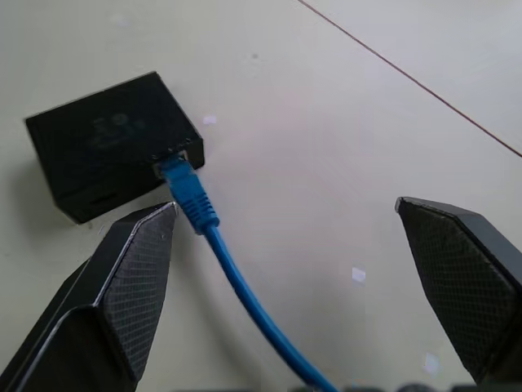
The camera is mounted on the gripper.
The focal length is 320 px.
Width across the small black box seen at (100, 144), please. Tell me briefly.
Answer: Something like 0.060 m.
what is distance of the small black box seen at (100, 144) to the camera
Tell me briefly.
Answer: I'd say 0.130 m.
